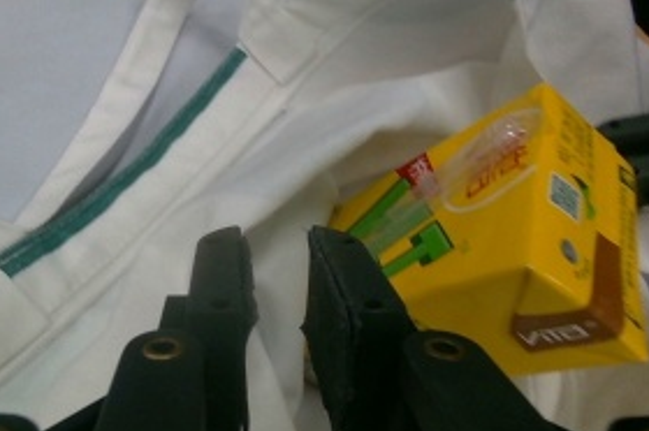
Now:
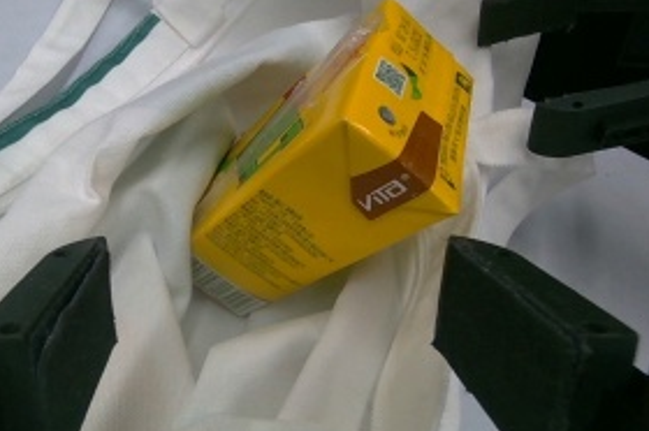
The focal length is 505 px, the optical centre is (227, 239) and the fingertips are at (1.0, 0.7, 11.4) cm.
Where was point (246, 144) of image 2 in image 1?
[358, 222]
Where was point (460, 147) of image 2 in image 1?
[633, 265]
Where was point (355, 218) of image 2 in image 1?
[510, 347]
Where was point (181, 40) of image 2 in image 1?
[269, 78]
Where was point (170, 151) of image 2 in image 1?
[275, 230]
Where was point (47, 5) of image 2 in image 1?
[117, 32]
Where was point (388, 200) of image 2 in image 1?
[560, 340]
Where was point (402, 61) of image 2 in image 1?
[571, 171]
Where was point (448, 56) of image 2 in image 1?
[609, 147]
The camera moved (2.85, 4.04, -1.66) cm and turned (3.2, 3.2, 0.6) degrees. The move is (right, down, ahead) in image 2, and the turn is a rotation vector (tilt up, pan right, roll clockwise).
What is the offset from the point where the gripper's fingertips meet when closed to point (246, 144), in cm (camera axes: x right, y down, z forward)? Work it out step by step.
In image 1: (358, 222)
Lens distortion: small
Without the rotation = (358, 222) rotated by (-3.2, -3.2, -0.6) degrees = (328, 249)
Disparity in y = 249 − 144 = 105 px
Pixels from centre = 249 − 239 = 10 px
Depth = (focal length × move down − pixels from centre × move ahead) / disparity = (505 × 4.04 − 10 × (-1.66)) / 105 = (2040.2 − (-16.6)) / 105 = 2056.8 / 105 = 19.6 cm
Right of the camera = (x − centre x) × depth / focal length = (246 − 227) × 19.6 / 505 = 0.7 cm
Down from the camera = (y − centre y) × depth / focal length = (144 − 239) × 19.6 / 505 = -3.7 cm
From the fingertips = (right, down, depth) − fingertips = (0.7, -3.7, 19.6) − (1.0, 0.7, 11.4) = (-0.3, -4.4, 8.2) cm
Between the fingers? no
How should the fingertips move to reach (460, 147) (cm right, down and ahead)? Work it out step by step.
In image 1: (633, 265)
Lens distortion: small
Without the rotation = (633, 265) rotated by (-3.2, -3.2, -0.6) degrees = (590, 288)
Disparity in y = 288 − 147 = 141 px
Pixels from centre = 288 − 239 = 49 px
Depth = (focal length × move down − pixels from centre × move ahead) / disparity = (505 × 4.04 − 49 × (-1.66)) / 141 = (2040.2 − (-81.34)) / 141 = 2121.54 / 141 = 15.0 cm
Right of the camera = (x − centre x) × depth / focal length = (460 − 227) × 15.0 / 505 = 6.9 cm
Down from the camera = (y − centre y) × depth / focal length = (147 − 239) × 15.0 / 505 = -2.7 cm
From the fingertips = (right, down, depth) − fingertips = (6.9, -2.7, 15.0) − (1.0, 0.7, 11.4) = (5.9, -3.4, 3.6) cm
Between the fingers? no
